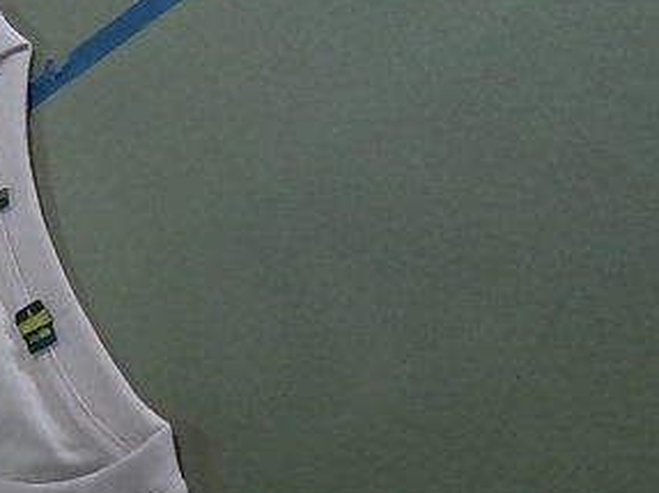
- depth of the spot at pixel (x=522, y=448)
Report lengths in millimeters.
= 296
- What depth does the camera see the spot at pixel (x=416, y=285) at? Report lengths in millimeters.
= 317
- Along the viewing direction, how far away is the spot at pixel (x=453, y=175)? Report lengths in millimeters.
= 319
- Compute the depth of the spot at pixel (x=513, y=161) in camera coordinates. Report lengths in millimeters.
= 314
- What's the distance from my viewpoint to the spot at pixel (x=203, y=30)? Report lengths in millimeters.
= 360
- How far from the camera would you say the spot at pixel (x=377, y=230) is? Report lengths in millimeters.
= 325
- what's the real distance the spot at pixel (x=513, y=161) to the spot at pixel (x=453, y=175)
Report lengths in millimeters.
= 18
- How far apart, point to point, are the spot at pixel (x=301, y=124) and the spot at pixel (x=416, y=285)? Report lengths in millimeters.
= 66
